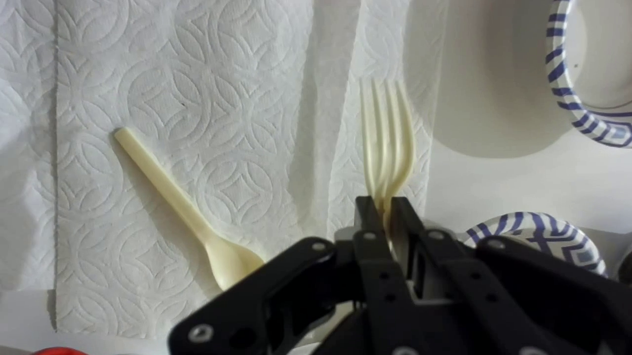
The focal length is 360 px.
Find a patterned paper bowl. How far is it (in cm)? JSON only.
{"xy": [549, 234], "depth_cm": 26.7}
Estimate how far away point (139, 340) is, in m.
0.267
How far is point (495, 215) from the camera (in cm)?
28.7
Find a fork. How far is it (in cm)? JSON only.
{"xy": [387, 119], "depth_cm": 17.2}
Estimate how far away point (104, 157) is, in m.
0.240
